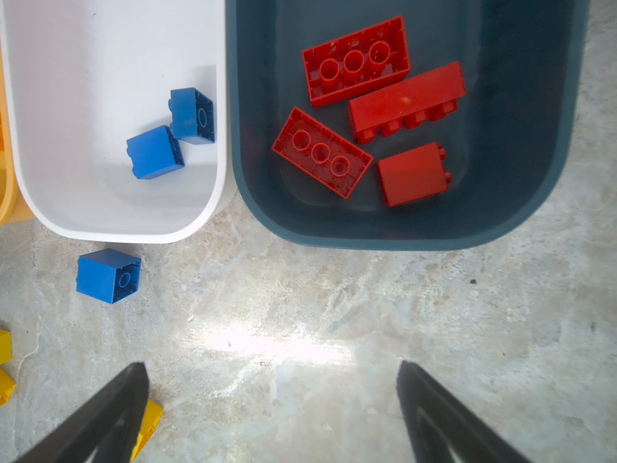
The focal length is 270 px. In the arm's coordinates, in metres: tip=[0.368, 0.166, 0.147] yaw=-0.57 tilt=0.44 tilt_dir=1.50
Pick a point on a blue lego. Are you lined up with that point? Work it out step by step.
Blue lego: pixel (107, 269)
Spot straight below the gripper: (304, 275)
Error right in the picture ~ -0.165 m
Error up in the picture ~ 0.005 m
Picture right, in the arm's axes = (cos(yaw), sin(yaw)) = (cos(-0.57), sin(-0.57)) = (0.842, -0.540)
Picture up, in the arm's axes = (-sin(yaw), cos(yaw)) = (0.540, 0.842)
Move = error right * picture right + error up * picture up = -0.165 * (0.842, -0.540) + 0.005 * (0.540, 0.842) = (-0.136, 0.093) m
Goal = tip + move = (0.368, 0.166) + (-0.136, 0.093) = (0.232, 0.259) m
Distance to move = sqrt((-0.136)**2 + 0.093**2) = 0.165 m
Lined up (within 0.02 m)? 0.165 >= 0.02, so no
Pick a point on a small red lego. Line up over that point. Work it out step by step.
Small red lego: pixel (412, 175)
Spot straight below the gripper: (304, 275)
Error right in the picture ~ 0.076 m
Error up in the picture ~ 0.075 m
Picture right, in the arm's axes = (cos(yaw), sin(yaw)) = (cos(-0.57), sin(-0.57)) = (0.842, -0.540)
Picture up, in the arm's axes = (-sin(yaw), cos(yaw)) = (0.540, 0.842)
Move = error right * picture right + error up * picture up = 0.076 * (0.842, -0.540) + 0.075 * (0.540, 0.842) = (0.104, 0.022) m
Goal = tip + move = (0.368, 0.166) + (0.104, 0.022) = (0.472, 0.188) m
Distance to move = sqrt(0.104**2 + 0.022**2) = 0.106 m
Lined up already (within 0.02 m)? 0.106 >= 0.02, so no
